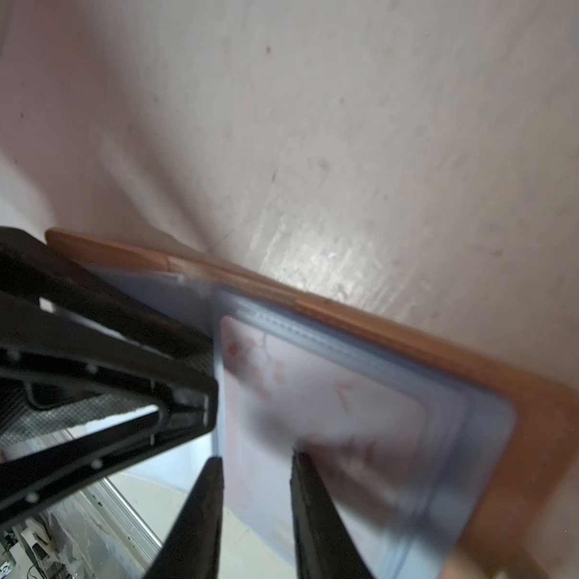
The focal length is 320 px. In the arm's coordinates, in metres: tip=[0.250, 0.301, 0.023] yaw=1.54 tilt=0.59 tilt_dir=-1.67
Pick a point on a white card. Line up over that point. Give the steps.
White card: pixel (330, 400)
Where the gripper would land: (282, 447)
Gap right in the image ~ 0.014 m
Gap up in the image ~ 0.024 m
Image right, in the arm's axes = (cos(yaw), sin(yaw)) = (cos(1.54), sin(1.54)) = (0.031, 1.000)
Image up, in the arm's axes = (-sin(yaw), cos(yaw)) = (-1.000, 0.031)
Move = gap right * image right + gap up * image up = 0.014 * (0.031, 1.000) + 0.024 * (-1.000, 0.031) = (-0.024, 0.015) m
New position = tip + move = (0.250, 0.301) + (-0.024, 0.015) = (0.226, 0.316) m
Length of the move = sqrt((-0.024)**2 + 0.015**2) = 0.028 m
Lined up before the move (within 0.02 m)? 0.028 >= 0.02, so no
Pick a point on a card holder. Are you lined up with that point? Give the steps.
Card holder: pixel (540, 426)
Where the gripper would land: (282, 447)
Gap right in the image ~ 0.056 m
Gap up in the image ~ 0.037 m
Image right, in the arm's axes = (cos(yaw), sin(yaw)) = (cos(1.54), sin(1.54)) = (0.031, 1.000)
Image up, in the arm's axes = (-sin(yaw), cos(yaw)) = (-1.000, 0.031)
Move = gap right * image right + gap up * image up = 0.056 * (0.031, 1.000) + 0.037 * (-1.000, 0.031) = (-0.035, 0.057) m
New position = tip + move = (0.250, 0.301) + (-0.035, 0.057) = (0.215, 0.358) m
Length of the move = sqrt((-0.035)**2 + 0.057**2) = 0.067 m
Lined up (within 0.02 m)? 0.067 >= 0.02, so no
